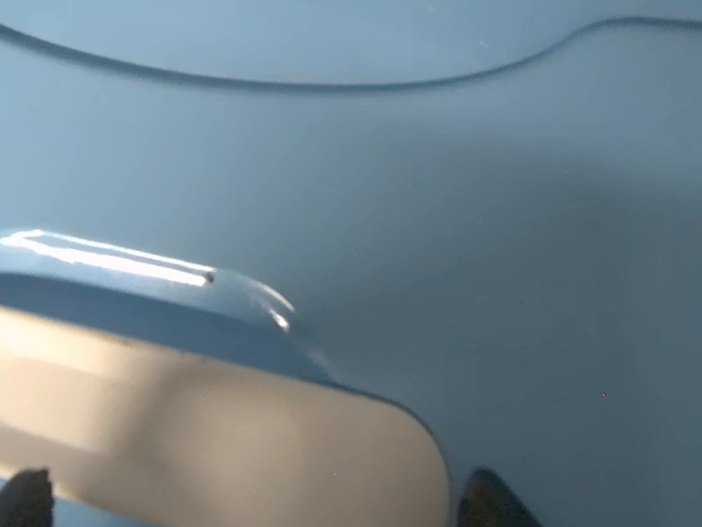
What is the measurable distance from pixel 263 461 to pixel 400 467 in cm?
2.0

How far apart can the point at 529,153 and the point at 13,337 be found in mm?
93

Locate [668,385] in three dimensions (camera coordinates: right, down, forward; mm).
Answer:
(44, 15, 107)

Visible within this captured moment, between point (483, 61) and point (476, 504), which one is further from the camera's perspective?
point (483, 61)

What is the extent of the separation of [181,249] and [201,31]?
4.1 centimetres

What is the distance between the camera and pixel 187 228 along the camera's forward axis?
0.377 ft

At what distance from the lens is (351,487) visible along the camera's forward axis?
105mm

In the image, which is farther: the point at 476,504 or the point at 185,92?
the point at 185,92

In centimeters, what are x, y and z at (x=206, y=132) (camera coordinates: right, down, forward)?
(-2.7, -2.3, 11.8)

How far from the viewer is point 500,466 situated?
10.7 cm

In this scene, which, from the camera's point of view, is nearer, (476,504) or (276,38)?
(476,504)

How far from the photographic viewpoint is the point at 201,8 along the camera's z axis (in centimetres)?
12.3

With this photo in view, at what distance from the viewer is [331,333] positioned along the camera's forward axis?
4.35 inches

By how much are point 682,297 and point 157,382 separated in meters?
0.082

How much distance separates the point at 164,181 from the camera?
117mm

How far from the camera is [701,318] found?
108 millimetres

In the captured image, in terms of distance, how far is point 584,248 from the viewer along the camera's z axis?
111 millimetres

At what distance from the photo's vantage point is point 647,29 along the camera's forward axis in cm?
11.7

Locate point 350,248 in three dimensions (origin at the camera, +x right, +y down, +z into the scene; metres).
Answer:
(-0.001, -0.003, 0.112)

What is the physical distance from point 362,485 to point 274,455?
1.4 centimetres

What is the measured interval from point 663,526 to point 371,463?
0.039 m
